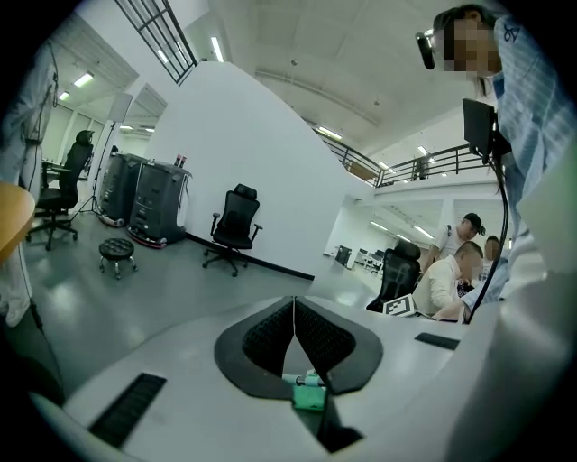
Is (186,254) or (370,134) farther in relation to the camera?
(370,134)

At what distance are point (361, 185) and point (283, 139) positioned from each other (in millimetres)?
2768

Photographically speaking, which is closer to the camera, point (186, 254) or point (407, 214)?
point (186, 254)

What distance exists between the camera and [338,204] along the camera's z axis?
2.201 m

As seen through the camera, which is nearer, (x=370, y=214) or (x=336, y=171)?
(x=336, y=171)

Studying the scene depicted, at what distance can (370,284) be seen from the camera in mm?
3463

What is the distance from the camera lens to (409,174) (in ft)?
9.088

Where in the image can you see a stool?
(117,252)

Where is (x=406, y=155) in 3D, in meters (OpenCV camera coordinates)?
(4.242, -2.753, 3.694)

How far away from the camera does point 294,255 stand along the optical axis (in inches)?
87.72

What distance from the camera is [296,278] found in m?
2.211

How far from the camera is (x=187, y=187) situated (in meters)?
1.741

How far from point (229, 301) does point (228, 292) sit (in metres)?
0.133

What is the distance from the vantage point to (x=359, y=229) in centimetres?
493.5

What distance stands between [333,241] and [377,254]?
8.793 ft

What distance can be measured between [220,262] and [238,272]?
0.326 meters

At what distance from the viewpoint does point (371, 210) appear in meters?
4.701

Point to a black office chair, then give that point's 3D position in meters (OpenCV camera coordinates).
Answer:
[235, 226], at (-0.784, -0.069, 1.884)

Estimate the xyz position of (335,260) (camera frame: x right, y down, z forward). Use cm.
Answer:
(175.3, 113.3, 500.2)
